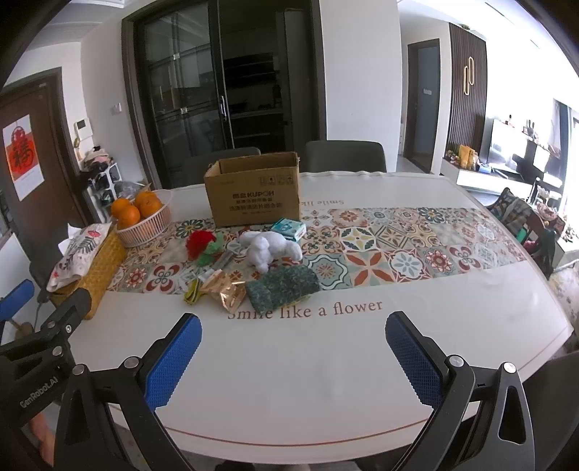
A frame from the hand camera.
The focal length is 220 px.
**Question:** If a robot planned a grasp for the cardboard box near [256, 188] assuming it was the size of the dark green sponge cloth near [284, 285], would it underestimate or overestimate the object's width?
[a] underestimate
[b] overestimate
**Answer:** a

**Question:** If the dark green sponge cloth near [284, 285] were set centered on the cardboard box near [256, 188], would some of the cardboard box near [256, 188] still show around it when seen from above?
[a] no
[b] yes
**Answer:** b

